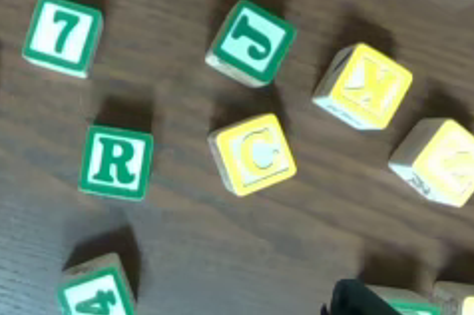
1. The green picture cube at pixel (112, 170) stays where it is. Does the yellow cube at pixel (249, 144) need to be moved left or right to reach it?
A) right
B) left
B) left
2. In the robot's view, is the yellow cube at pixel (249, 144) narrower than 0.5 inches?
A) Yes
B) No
B) No
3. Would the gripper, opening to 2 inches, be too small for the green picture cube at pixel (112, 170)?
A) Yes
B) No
B) No
